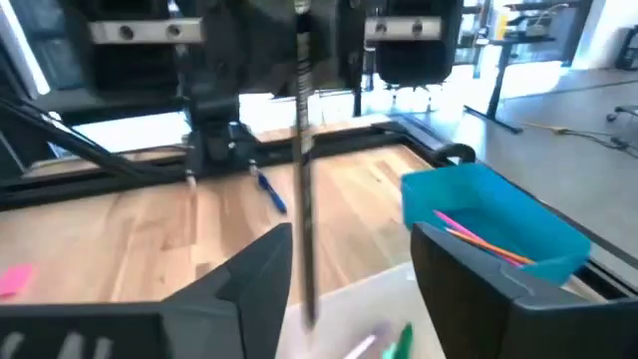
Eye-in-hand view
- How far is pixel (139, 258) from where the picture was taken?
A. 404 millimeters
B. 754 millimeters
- A.
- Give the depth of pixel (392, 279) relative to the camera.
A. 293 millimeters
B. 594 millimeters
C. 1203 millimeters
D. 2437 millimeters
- A.
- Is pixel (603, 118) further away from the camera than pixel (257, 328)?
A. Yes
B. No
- A.
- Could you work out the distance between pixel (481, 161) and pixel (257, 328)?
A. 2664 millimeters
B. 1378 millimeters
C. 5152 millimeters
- A.
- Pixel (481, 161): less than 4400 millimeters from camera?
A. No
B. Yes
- B.
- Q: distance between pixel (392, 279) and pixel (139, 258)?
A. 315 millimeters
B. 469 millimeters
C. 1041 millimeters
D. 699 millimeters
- A.
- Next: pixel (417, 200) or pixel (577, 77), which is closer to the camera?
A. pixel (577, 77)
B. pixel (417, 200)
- B.
